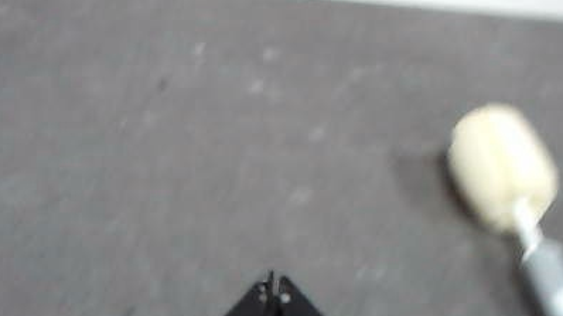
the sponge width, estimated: 0.061 metres
